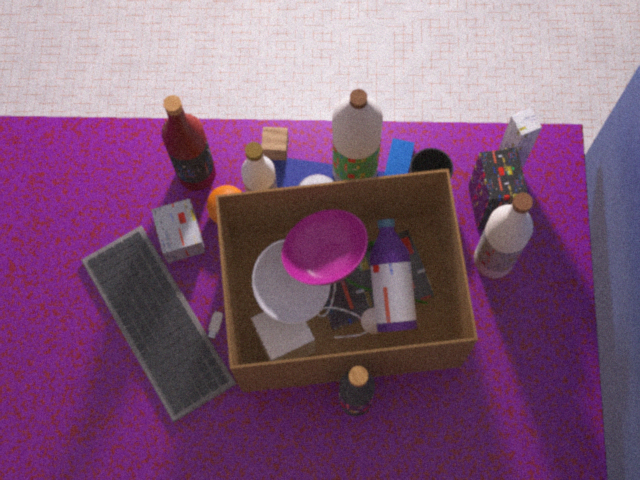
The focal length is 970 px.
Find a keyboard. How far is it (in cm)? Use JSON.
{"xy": [158, 324], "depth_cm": 178.8}
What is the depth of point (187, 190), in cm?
188.8
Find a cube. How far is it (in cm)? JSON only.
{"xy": [275, 143], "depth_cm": 186.4}
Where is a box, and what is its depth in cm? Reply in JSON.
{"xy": [521, 133], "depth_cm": 168.9}
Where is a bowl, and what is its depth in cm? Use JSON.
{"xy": [324, 247], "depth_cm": 168.5}
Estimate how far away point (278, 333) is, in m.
1.689
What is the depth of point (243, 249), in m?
1.844
